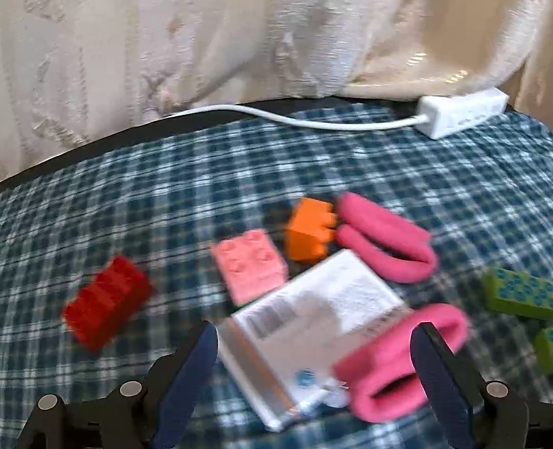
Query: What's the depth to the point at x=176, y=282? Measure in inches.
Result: 8.2
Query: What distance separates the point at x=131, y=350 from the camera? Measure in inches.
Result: 6.8
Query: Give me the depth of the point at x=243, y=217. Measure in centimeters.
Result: 24.6
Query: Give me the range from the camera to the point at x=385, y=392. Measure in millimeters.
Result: 138
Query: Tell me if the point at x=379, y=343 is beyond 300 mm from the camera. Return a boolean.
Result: False
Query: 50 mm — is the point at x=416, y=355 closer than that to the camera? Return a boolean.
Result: False
